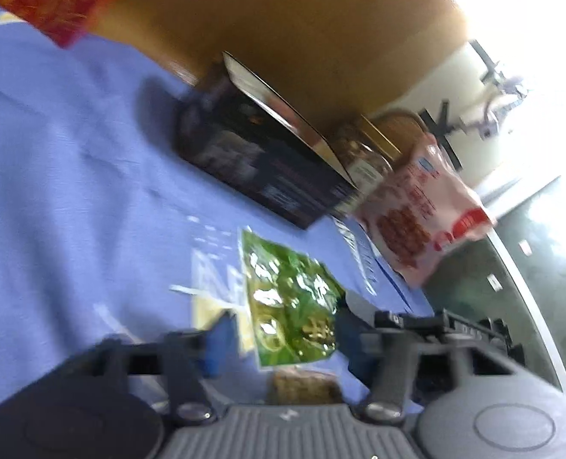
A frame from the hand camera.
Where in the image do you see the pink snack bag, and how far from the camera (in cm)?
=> 422,222, 55.7 centimeters
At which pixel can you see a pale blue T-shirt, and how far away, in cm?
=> I can't spot any pale blue T-shirt.
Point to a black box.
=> 263,170
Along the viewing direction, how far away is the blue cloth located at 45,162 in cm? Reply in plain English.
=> Close to 14.5 centimeters.
